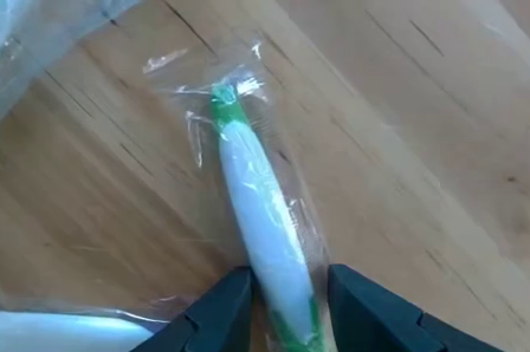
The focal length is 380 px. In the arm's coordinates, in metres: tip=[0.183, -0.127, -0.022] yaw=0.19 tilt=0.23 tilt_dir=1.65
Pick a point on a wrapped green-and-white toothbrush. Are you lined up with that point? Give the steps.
Wrapped green-and-white toothbrush: at (263, 243)
Going straight down, the gripper lands at: (295, 277)
Error right in the image ~ -0.010 m
Error up in the image ~ 0.012 m
Image right, in the arm's axes = (cos(yaw), sin(yaw)) = (cos(0.19), sin(0.19)) = (0.982, 0.189)
Image up, in the arm's axes = (-sin(yaw), cos(yaw)) = (-0.189, 0.982)
Move = error right * image right + error up * image up = -0.010 * (0.982, 0.189) + 0.012 * (-0.189, 0.982) = (-0.012, 0.010) m
Goal = tip + move = (0.183, -0.127) + (-0.012, 0.010) = (0.171, -0.117) m
Length of the move = sqrt((-0.012)**2 + 0.010**2) = 0.016 m
Lined up (within 0.02 m)? 0.016 < 0.02, so yes
